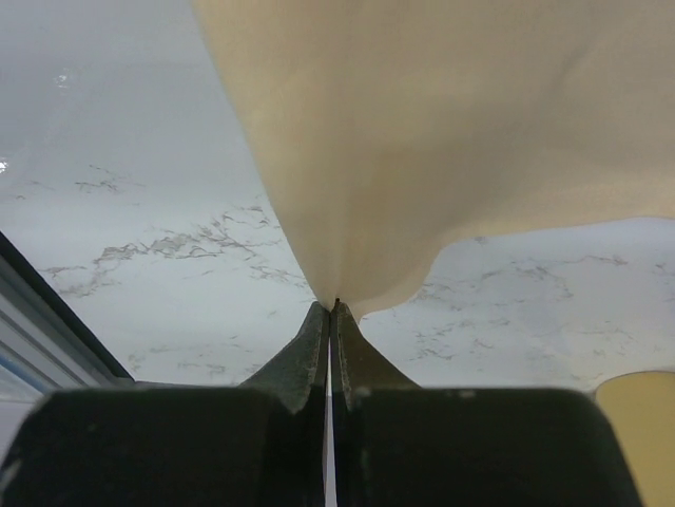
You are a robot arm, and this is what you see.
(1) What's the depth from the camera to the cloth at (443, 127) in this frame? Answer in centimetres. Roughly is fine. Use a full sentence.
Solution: The camera's distance to the cloth at (443, 127) comes out to 14 cm.
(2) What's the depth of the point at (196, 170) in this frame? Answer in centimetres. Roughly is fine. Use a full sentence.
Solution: The camera's distance to the point at (196, 170) comes out to 17 cm.
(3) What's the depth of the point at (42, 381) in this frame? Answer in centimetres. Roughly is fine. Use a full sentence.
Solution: The camera's distance to the point at (42, 381) comes out to 37 cm.
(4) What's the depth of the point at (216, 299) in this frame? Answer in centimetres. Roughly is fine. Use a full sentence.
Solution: The camera's distance to the point at (216, 299) comes out to 25 cm.
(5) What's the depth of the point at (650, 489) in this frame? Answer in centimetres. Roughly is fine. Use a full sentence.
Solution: The camera's distance to the point at (650, 489) comes out to 24 cm.
